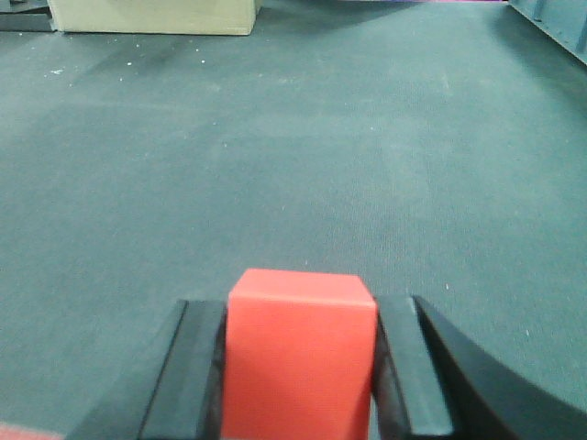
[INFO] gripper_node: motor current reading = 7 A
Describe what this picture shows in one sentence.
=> A gripper with dark fingers holds a red block above a dark green surface, with parts of other objects visible along the far edge.
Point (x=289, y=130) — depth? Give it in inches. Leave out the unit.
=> 26.8
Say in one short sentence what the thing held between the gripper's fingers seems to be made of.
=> It seems to be made of plastic.
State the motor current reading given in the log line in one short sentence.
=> The motor current reading is 7 A.
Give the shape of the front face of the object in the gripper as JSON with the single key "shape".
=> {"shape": "rectangle"}
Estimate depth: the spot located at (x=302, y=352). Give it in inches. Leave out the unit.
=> 4.0
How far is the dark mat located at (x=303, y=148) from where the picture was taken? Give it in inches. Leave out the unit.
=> 25.2
